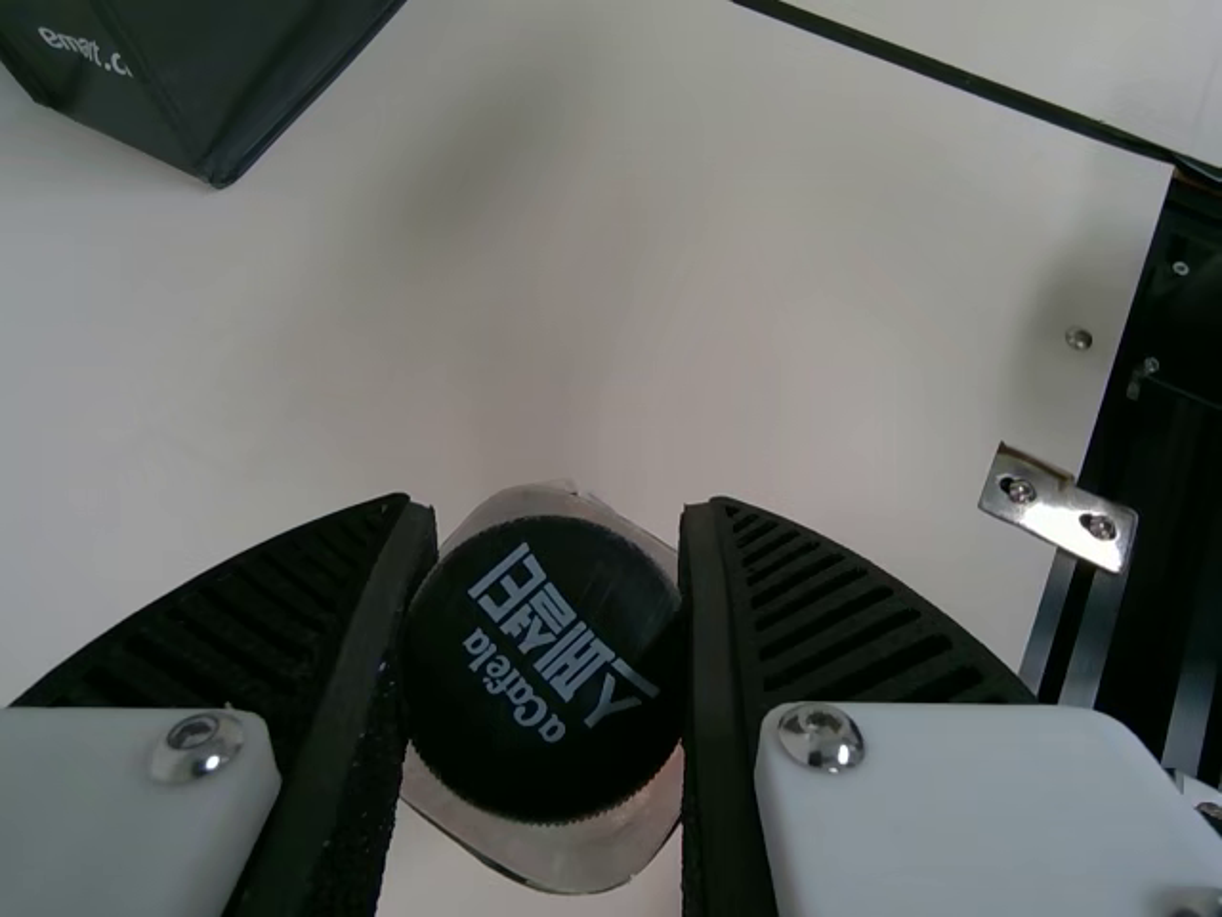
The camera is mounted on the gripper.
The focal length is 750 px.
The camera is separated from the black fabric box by 37.3 cm.
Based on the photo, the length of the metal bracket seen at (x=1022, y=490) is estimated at 7.2 cm.
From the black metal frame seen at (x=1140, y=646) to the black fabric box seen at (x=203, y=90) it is 52.0 cm.
